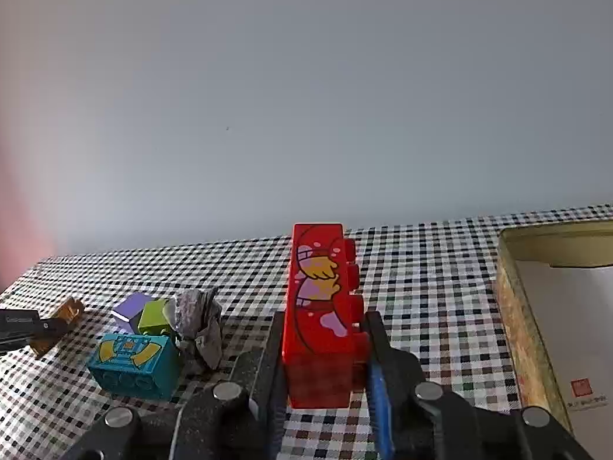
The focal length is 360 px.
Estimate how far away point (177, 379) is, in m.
0.237
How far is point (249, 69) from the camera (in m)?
0.366
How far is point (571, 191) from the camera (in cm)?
36.8
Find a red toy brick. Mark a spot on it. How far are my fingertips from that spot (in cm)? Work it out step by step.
Where the fingertips would meet: at (326, 328), depth ≈ 12.9 cm
Red toy brick: at (324, 351), depth ≈ 9.4 cm
Forward = object depth - fingertip depth = 9.4 - 12.9 = -3.5 cm
Right of the fingertips ≈ -0.1 cm
Down from the fingertips ≈ -0.4 cm
Total distance = sqrt(forward^2 + right^2 + down^2) = sqrt((-3.5)^2 + (-0.1)^2 + (-0.4)^2) = 3.5 cm
